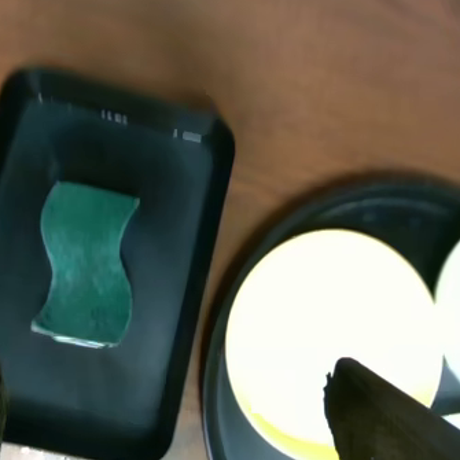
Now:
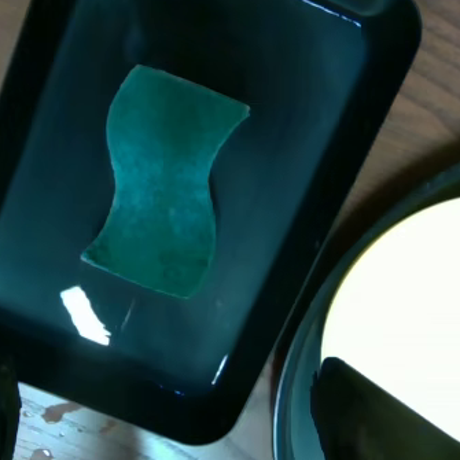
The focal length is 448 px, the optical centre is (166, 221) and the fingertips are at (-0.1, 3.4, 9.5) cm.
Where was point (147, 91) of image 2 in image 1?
[67, 197]
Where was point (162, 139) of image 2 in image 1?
[81, 229]
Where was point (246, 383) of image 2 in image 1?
[175, 404]
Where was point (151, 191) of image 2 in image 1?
[78, 267]
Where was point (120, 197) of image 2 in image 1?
[56, 277]
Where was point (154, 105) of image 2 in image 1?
[72, 206]
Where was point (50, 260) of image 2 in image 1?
[5, 336]
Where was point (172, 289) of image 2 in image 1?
[104, 338]
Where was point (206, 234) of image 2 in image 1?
[124, 292]
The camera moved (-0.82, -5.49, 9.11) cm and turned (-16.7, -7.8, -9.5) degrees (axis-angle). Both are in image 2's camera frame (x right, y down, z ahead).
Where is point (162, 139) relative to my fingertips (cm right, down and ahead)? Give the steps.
Same point in image 1: (81, 229)
Lens distortion: small
Corrected for the turn = (81, 229) rotated by (16.7, 7.8, 9.5) degrees = (152, 87)
Parallax in y = 87 - 139 = -52 px
Pixels from centre = 87 - 221 = -134 px
Depth = (focal length × move down - pixels from centre × move ahead) / parallax = (448 × (-5.49) - (-134) × 9.11) / (-52) = (-2459.52 - (-1220.74)) / (-52) = -1238.78 / (-52) = 23.8 cm
Right of the camera = (x - centre x) × depth / focal length = (162 - 166) × 23.8 / 448 = -0.2 cm
Down from the camera = (y - centre y) × depth / focal length = (139 - 221) × 23.8 / 448 = -4.4 cm
Offset = (right, down, depth) - fingertips = (-0.2, -4.4, 23.8) - (-0.1, 3.4, 9.5) = (-0.1, -7.8, 14.3) cm
Would closing now pinch that exact spot? no
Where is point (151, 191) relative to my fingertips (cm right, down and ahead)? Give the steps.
Same point in image 1: (78, 267)
Lens distortion: small
Corrected for the turn = (78, 267) rotated by (16.7, 7.8, 9.5) degrees = (144, 126)
Parallax in y = 126 - 191 = -65 px
Pixels from centre = 126 - 221 = -95 px
Depth = (focal length × move down - pixels from centre × move ahead) / parallax = (448 × (-5.49) - (-95) × 9.11) / (-65) = (-2459.52 - (-865.45)) / (-65) = -1594.07 / (-65) = 24.5 cm
Right of the camera = (x - centre x) × depth / focal length = (151 - 166) × 24.5 / 448 = -0.8 cm
Down from the camera = (y - centre y) × depth / focal length = (191 - 221) × 24.5 / 448 = -1.6 cm
Offset = (right, down, depth) - fingertips = (-0.8, -1.6, 24.5) - (-0.1, 3.4, 9.5) = (-0.7, -5.0, 15.0) cm
Would closing now pinch that exact spot? no
